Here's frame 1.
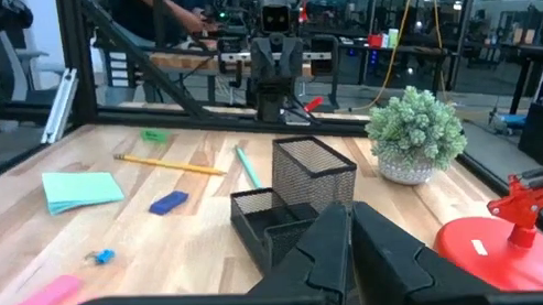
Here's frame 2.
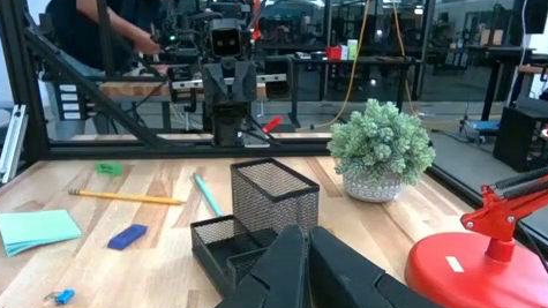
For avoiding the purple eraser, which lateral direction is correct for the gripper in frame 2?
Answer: right
